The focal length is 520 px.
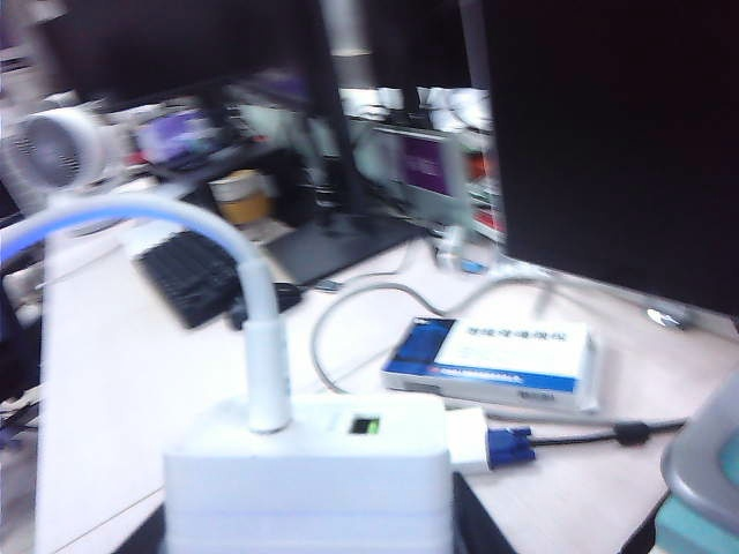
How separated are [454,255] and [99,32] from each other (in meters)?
1.02

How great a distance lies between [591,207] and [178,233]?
3.299 ft

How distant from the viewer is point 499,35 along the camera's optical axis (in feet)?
0.90

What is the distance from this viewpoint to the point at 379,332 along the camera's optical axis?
0.64 m

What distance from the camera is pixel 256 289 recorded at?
0.278 ft

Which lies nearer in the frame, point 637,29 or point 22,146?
point 637,29

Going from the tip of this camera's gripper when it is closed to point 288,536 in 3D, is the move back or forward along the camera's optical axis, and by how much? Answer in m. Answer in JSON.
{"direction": "back", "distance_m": 0.022}

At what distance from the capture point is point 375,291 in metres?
0.74

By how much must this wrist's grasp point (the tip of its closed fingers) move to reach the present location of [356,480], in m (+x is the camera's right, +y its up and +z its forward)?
(0.006, 0.009, -0.022)

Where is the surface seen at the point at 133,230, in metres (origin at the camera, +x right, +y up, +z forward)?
(-0.620, 0.115, 1.347)

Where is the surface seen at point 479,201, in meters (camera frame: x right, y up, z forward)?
(0.148, 0.106, 0.752)

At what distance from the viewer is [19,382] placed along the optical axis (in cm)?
159.1

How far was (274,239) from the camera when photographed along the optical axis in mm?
1011

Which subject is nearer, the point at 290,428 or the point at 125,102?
the point at 290,428

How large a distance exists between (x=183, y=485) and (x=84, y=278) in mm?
1224

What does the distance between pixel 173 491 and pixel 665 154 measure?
236 mm

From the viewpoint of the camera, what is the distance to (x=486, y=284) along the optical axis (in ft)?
2.18

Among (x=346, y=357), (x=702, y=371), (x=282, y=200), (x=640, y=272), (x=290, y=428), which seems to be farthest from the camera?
(x=282, y=200)

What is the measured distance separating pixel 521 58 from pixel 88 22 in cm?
127.4

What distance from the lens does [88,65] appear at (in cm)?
129.2

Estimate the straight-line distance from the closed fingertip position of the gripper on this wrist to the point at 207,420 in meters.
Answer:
0.03

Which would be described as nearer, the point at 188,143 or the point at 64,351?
the point at 64,351

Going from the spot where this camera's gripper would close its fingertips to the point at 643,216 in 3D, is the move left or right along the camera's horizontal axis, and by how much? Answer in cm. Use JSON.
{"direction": "right", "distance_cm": 13.8}

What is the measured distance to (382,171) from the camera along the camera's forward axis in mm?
904

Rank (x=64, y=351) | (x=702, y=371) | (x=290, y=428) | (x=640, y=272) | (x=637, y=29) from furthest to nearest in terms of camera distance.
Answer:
1. (x=64, y=351)
2. (x=702, y=371)
3. (x=640, y=272)
4. (x=637, y=29)
5. (x=290, y=428)

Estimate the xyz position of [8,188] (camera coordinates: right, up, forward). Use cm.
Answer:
(-225.9, 53.3, 323.5)

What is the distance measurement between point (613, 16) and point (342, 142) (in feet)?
2.11
